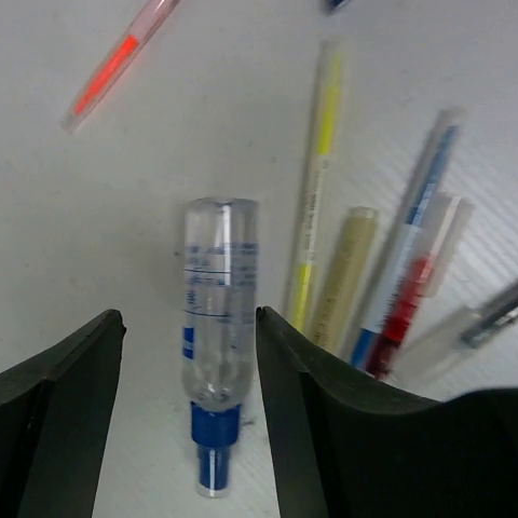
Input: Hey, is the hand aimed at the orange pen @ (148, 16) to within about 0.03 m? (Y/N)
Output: N
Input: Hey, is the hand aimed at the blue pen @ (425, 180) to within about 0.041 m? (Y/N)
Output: N
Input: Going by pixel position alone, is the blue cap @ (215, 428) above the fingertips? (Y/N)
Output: N
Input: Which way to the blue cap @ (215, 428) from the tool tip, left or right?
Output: right
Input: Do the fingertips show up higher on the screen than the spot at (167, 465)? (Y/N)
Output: Y
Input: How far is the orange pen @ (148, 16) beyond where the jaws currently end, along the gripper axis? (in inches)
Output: 5.3 in
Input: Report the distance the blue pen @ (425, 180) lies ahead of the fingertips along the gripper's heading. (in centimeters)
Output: 6.0 cm
